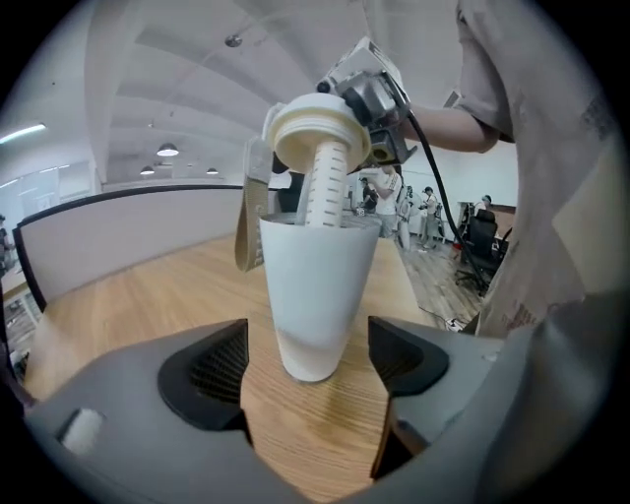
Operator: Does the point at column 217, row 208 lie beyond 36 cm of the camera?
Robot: Yes
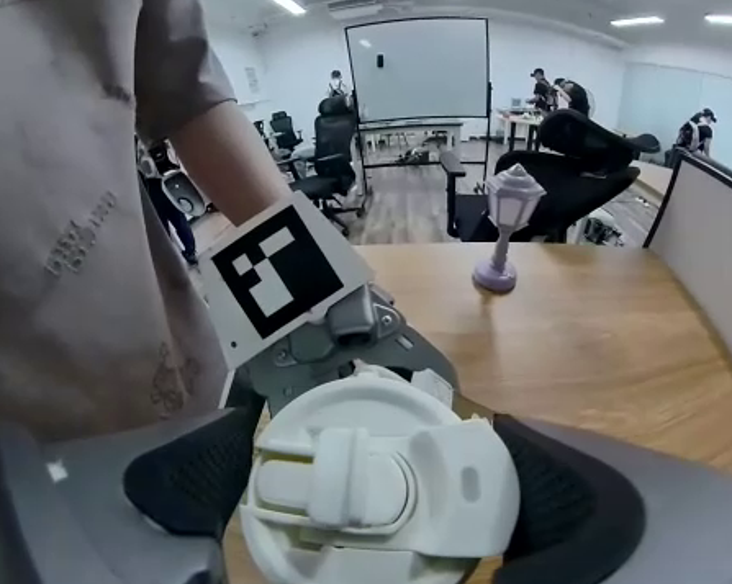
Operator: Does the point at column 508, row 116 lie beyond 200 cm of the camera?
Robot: Yes
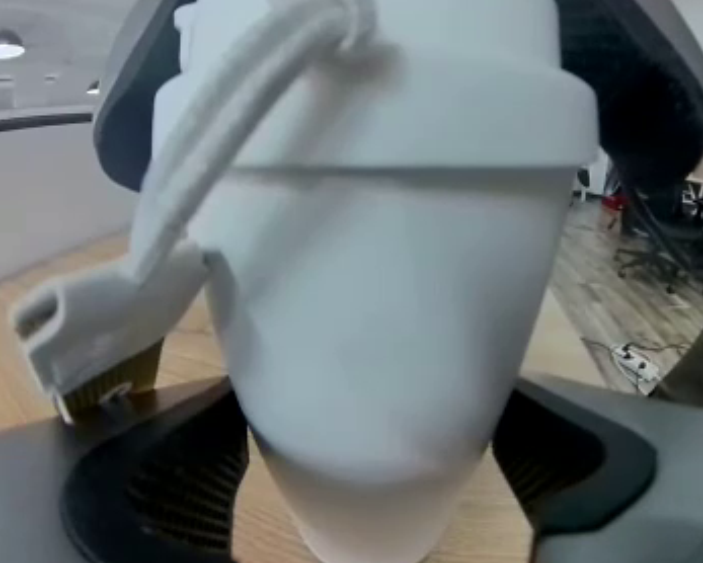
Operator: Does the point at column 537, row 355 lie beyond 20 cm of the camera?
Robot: Yes
